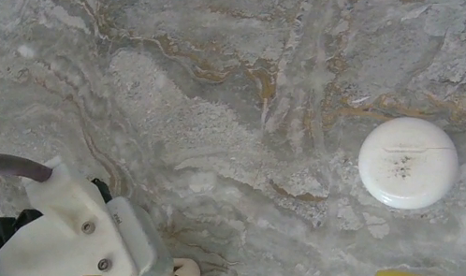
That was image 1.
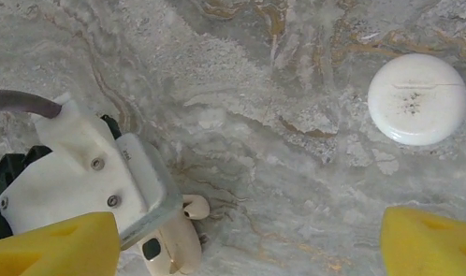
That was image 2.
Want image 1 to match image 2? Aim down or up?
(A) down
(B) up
A
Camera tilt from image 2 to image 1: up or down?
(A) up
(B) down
A
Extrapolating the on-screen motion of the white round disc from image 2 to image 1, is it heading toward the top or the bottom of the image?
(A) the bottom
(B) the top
A
